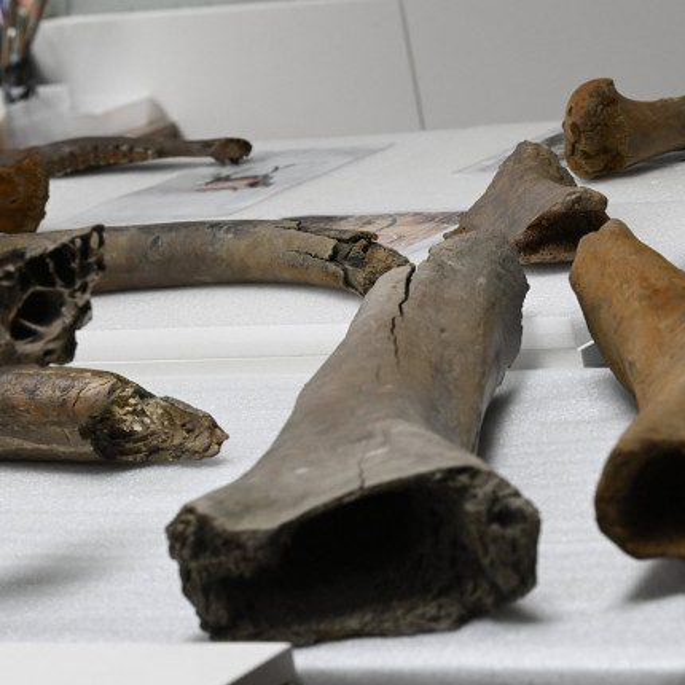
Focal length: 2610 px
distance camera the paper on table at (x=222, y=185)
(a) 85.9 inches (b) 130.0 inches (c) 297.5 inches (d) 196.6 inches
a
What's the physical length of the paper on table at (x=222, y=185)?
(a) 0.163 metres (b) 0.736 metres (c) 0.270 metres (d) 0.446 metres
c
